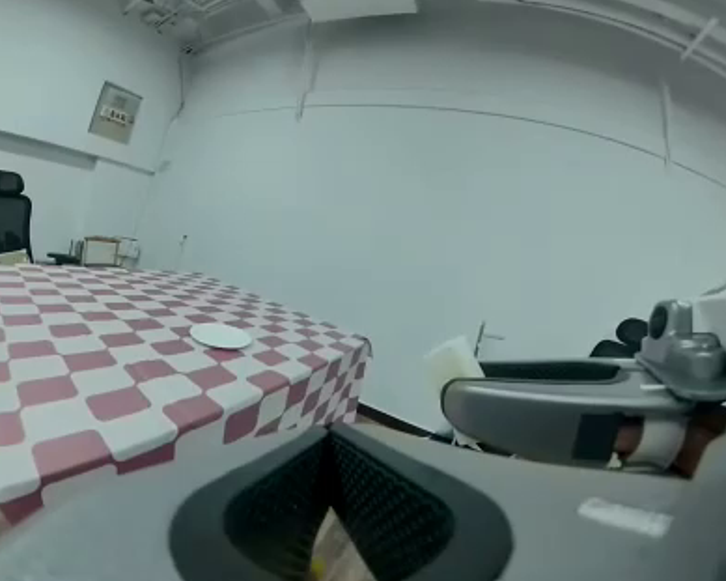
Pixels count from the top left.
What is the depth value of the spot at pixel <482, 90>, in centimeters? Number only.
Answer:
160.2
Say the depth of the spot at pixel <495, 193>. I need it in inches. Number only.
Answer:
62.7
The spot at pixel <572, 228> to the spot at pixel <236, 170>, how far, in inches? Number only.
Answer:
97.2
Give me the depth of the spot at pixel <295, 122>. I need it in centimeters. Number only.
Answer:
198.4
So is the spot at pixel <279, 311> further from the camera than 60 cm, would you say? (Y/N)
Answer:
Y
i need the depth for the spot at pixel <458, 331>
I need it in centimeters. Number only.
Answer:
165.3
